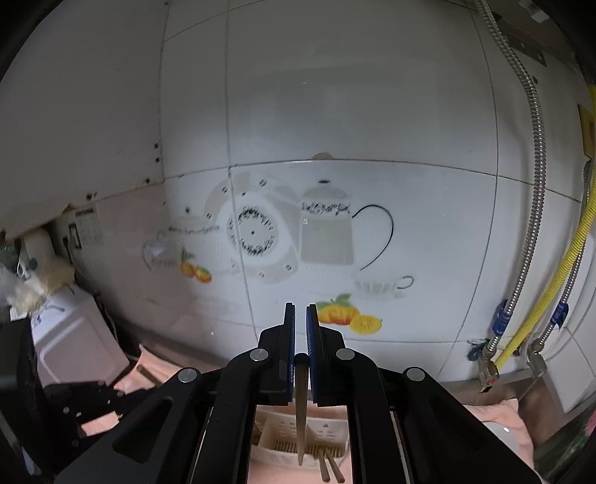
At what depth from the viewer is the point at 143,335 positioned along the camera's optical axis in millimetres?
470

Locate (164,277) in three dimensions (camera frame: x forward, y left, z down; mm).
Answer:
(377, 248, 46)

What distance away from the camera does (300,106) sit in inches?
8.45

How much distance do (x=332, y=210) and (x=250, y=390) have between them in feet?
0.720

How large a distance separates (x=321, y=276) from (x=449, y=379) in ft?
1.071

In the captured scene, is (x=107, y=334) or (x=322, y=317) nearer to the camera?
(x=322, y=317)

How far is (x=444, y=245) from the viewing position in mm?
232

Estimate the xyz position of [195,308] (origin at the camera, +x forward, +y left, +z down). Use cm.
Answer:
(38.5, 18.8, 10.2)

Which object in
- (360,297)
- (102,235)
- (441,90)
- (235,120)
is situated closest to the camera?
(441,90)

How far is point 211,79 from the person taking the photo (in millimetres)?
219

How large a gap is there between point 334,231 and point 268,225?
3.23 inches

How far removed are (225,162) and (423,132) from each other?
0.234m

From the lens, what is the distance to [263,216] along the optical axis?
0.278 m

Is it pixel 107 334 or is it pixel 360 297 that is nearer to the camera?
pixel 360 297

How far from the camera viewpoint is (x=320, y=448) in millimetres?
308

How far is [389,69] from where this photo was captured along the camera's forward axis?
6.76 inches

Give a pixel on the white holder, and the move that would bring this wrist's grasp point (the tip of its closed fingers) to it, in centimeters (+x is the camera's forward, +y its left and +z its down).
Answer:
(287, 439), offset (18.7, 1.9, 30.4)

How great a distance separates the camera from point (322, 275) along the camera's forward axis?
289mm
